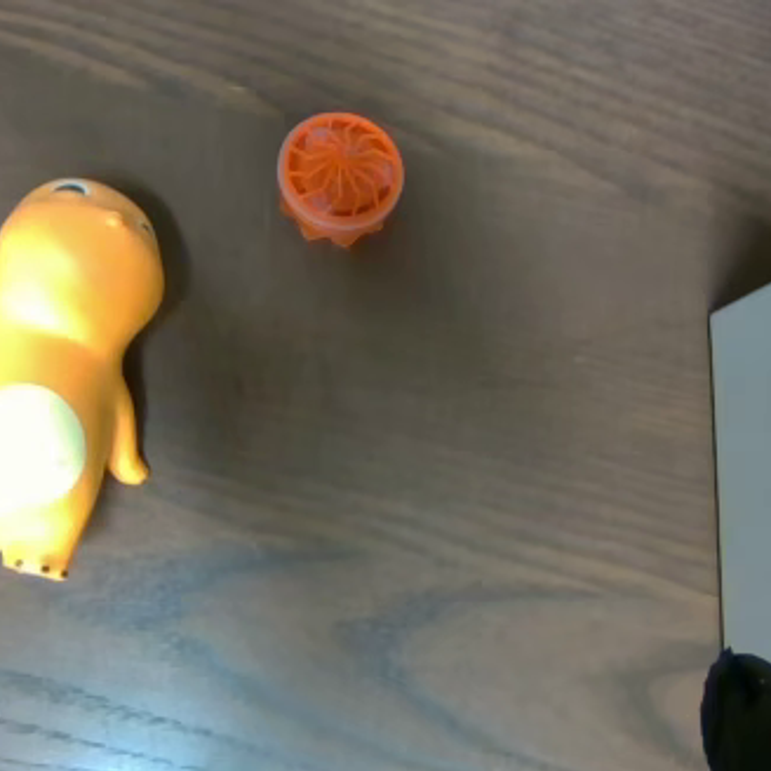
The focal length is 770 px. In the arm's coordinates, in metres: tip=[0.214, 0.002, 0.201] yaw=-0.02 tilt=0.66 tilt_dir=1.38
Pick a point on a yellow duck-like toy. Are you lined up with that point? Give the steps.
Yellow duck-like toy: pixel (19, 424)
Spot straight below the gripper: (262, 611)
Gap right in the image ≈ -0.080 m
Gap up in the image ≈ 0.060 m
Image right, in the arm's axes = (cos(yaw), sin(yaw)) = (cos(-0.02), sin(-0.02)) = (1.000, -0.020)
Image up, in the arm's axes = (-sin(yaw), cos(yaw)) = (0.020, 1.000)
Move = gap right × image right + gap up × image up = -0.080 × (1.000, -0.020) + 0.060 × (0.020, 1.000) = (-0.079, 0.062) m
Goal = tip + move = (0.214, 0.002) + (-0.079, 0.062) = (0.135, 0.064) m
Length of the move = √((-0.079)² + 0.062²) = 0.100 m
Lined up (within 0.02 m)? 0.100 ≥ 0.02, so no
